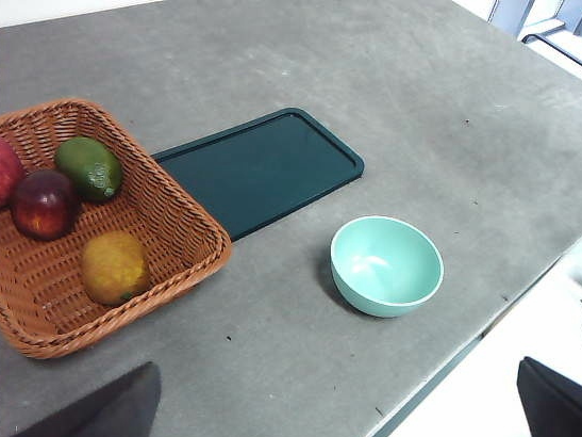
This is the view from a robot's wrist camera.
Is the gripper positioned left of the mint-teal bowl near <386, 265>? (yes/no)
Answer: yes
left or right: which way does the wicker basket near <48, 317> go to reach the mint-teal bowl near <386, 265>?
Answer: right
